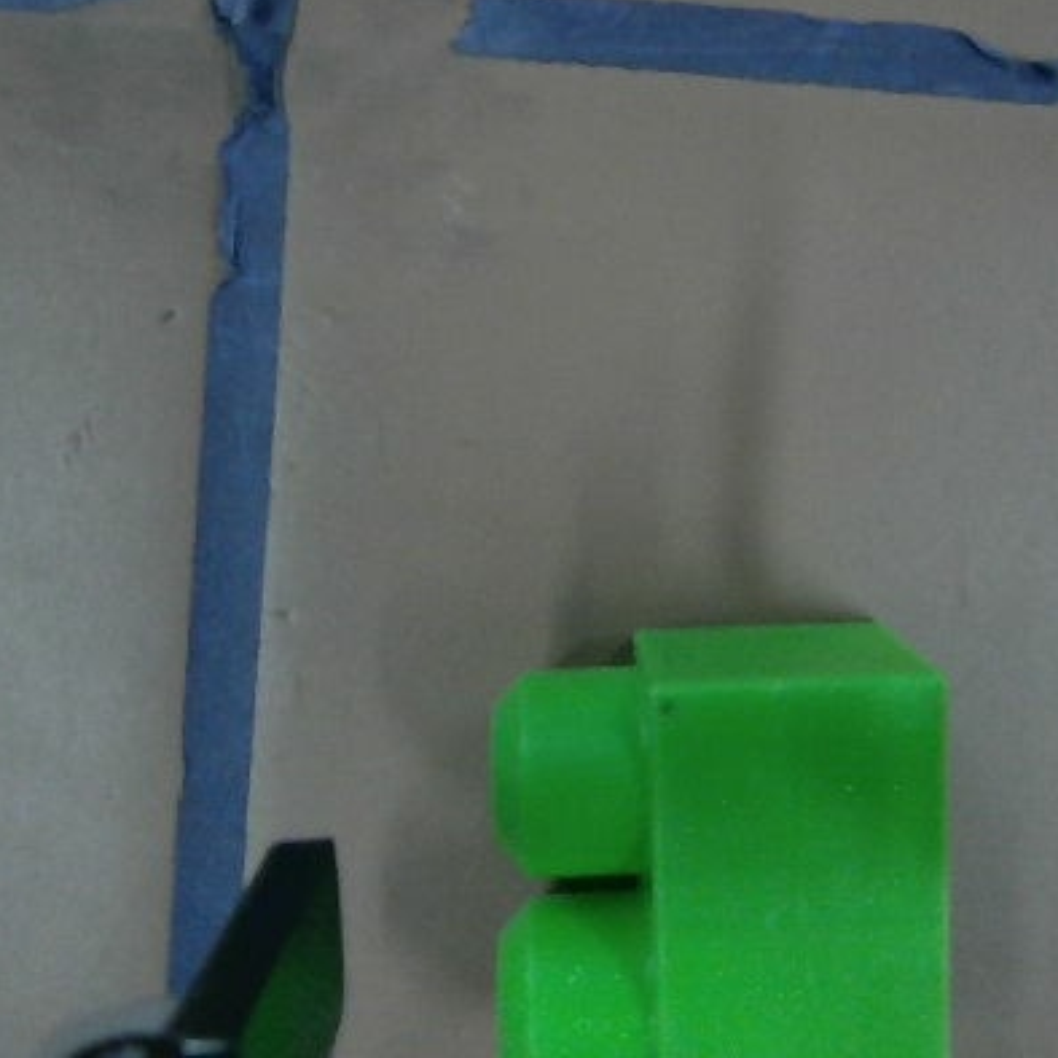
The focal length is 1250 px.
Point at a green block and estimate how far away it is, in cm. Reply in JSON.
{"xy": [750, 774], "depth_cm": 15.4}
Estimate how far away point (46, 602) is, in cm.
18.2
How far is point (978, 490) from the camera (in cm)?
18.8
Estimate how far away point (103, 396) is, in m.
0.180
